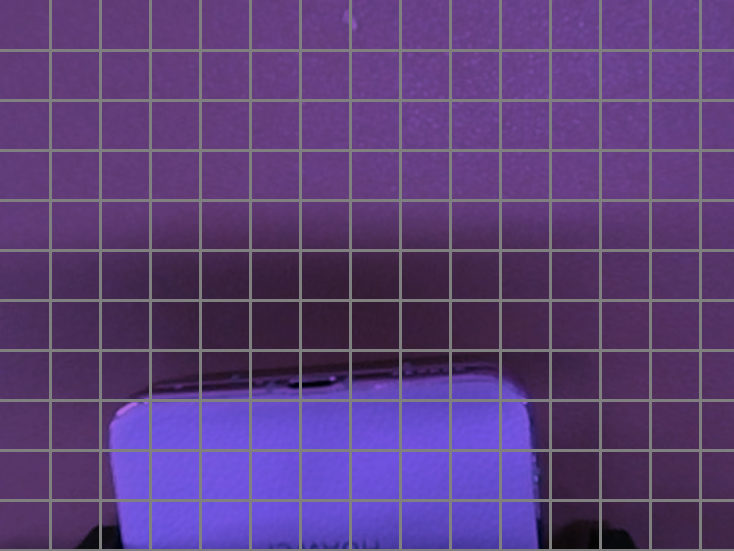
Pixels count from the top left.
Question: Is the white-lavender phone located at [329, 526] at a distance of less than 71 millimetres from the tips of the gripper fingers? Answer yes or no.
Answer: Yes.

